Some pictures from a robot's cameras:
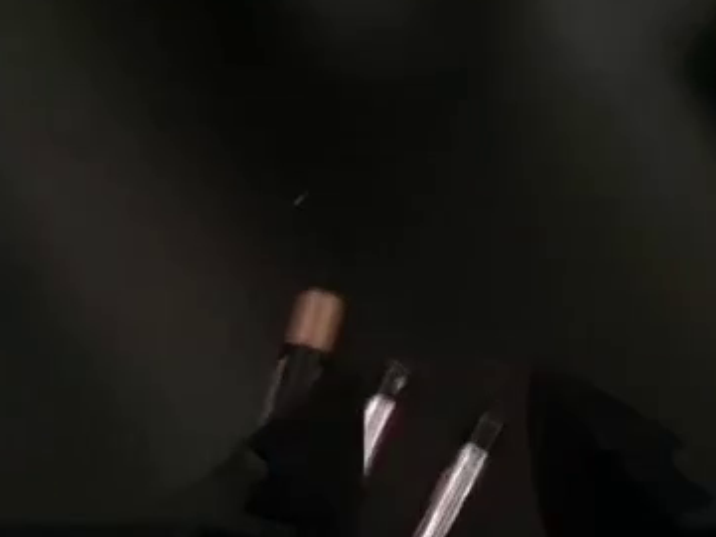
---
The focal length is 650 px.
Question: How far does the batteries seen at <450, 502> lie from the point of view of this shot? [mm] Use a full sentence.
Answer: The range from the camera to the batteries seen at <450, 502> is 171 millimetres.

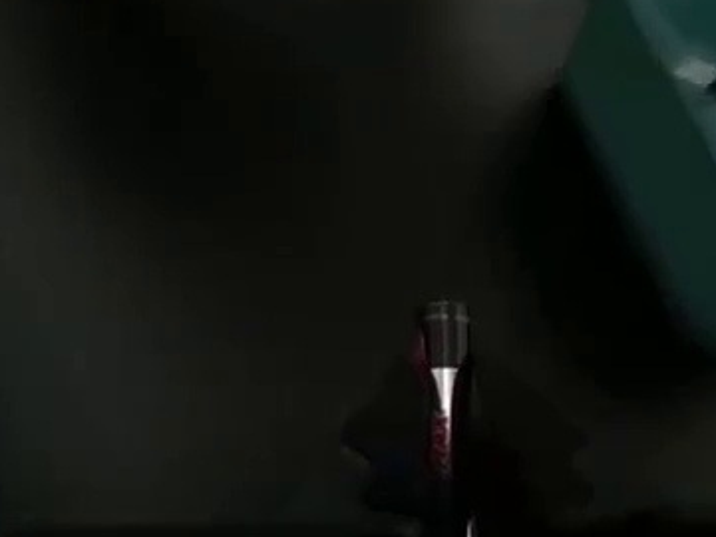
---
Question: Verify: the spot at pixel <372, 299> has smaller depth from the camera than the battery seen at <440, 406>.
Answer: no

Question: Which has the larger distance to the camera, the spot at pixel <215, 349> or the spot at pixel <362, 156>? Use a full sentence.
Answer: Of the spot at pixel <215, 349> and the spot at pixel <362, 156>, the more distant from the viewpoint is the spot at pixel <362, 156>.

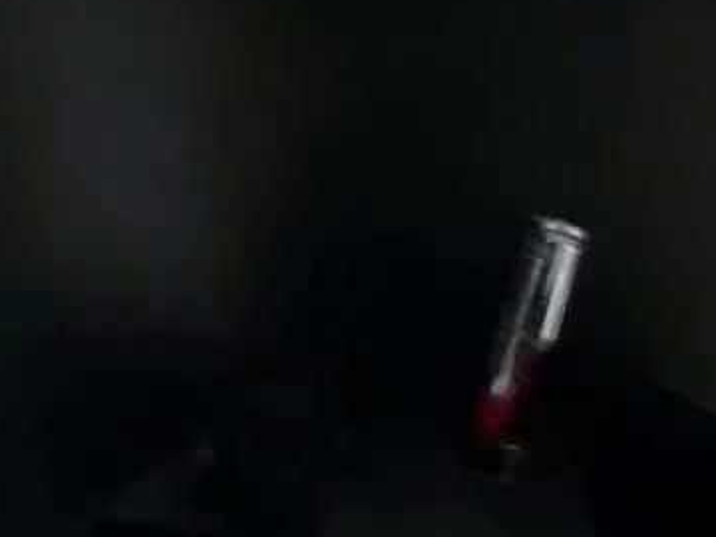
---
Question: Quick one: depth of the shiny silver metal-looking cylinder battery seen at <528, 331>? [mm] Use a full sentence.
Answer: The picture puts the shiny silver metal-looking cylinder battery seen at <528, 331> at a depth of 110 millimetres.

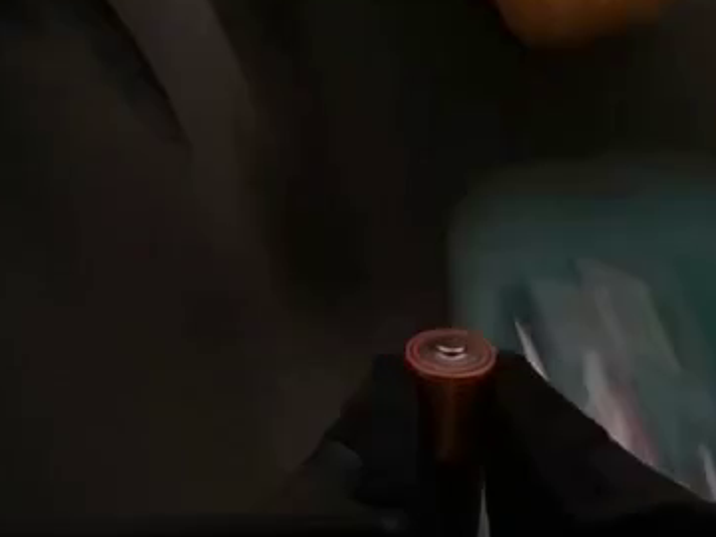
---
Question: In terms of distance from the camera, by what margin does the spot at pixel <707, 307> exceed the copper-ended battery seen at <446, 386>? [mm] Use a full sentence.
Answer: The range offset of the spot at pixel <707, 307> beyond the copper-ended battery seen at <446, 386> is 162 millimetres.

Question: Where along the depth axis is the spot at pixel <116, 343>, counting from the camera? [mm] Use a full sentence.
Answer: By my estimate, the spot at pixel <116, 343> is 304 millimetres from the camera.

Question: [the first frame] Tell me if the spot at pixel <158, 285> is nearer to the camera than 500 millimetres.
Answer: yes

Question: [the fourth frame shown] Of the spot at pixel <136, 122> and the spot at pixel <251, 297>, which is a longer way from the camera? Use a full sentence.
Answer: Comparing the spot at pixel <136, 122> with the spot at pixel <251, 297>, the object at greater depth is the spot at pixel <136, 122>.

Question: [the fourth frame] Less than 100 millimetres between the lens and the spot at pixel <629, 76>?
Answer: no

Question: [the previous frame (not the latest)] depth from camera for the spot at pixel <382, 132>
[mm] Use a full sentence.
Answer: The spot at pixel <382, 132> is at a depth of 114 millimetres.

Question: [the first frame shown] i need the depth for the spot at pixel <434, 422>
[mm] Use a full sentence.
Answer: By my estimate, the spot at pixel <434, 422> is 180 millimetres from the camera.

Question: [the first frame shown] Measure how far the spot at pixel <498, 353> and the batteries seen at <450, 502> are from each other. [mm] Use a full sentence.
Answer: As the crow flies, the spot at pixel <498, 353> to the batteries seen at <450, 502> is 45 millimetres.

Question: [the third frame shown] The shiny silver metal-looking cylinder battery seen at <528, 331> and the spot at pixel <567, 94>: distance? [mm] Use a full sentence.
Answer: Between the shiny silver metal-looking cylinder battery seen at <528, 331> and the spot at pixel <567, 94>, the distance is 43 millimetres.

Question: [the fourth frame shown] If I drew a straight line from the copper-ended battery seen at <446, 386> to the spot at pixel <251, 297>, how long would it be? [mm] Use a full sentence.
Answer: The real-world distance between the copper-ended battery seen at <446, 386> and the spot at pixel <251, 297> is approximately 222 millimetres.

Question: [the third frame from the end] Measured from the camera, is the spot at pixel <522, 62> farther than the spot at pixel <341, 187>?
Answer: yes

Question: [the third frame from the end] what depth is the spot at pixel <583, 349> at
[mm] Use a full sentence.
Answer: The camera sees the spot at pixel <583, 349> at a depth of 210 millimetres.

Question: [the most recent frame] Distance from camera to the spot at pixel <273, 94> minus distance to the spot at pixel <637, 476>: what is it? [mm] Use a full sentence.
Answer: Subtracting the depth of the spot at pixel <637, 476> from that of the spot at pixel <273, 94> gives 282 millimetres.

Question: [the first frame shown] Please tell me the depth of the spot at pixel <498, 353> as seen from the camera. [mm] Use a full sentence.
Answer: The spot at pixel <498, 353> sits 190 millimetres from the camera.

